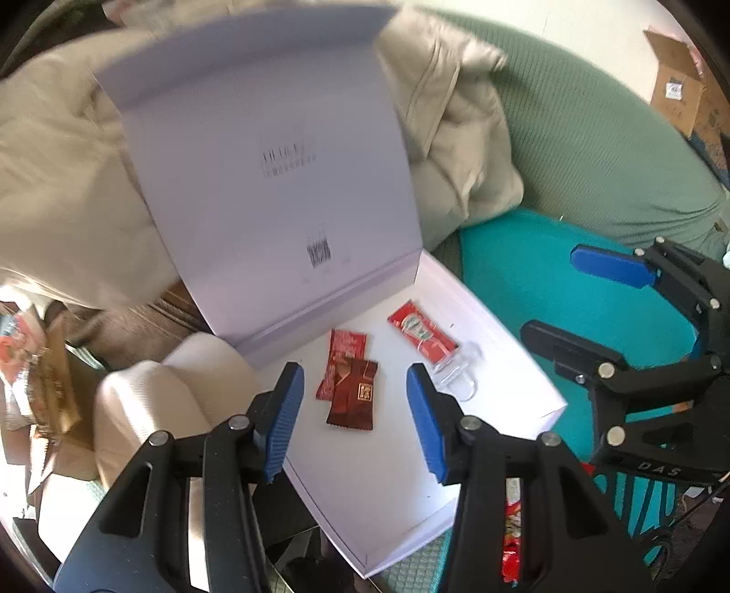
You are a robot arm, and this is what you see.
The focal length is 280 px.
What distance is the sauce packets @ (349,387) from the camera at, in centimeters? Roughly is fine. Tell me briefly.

The camera is separated from the sauce packets @ (349,387) by 25 cm.

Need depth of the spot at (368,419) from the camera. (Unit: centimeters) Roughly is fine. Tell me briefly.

The z-distance from the camera to the spot at (368,419) is 24 cm.

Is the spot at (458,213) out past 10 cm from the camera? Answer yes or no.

yes

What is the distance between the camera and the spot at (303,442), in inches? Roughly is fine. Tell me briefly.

The range from the camera to the spot at (303,442) is 9 in.

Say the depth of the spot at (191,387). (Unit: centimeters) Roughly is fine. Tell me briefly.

The spot at (191,387) is at a depth of 17 cm.

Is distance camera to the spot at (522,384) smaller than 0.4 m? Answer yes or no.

yes

